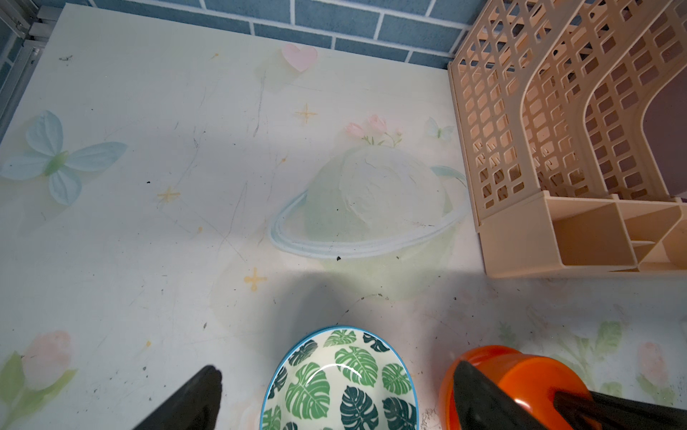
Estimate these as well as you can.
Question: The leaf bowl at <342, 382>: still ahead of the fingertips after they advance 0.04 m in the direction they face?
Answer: yep

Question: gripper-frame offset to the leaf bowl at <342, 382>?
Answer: right: 0.005 m, down: 0.138 m, forward: 0.079 m

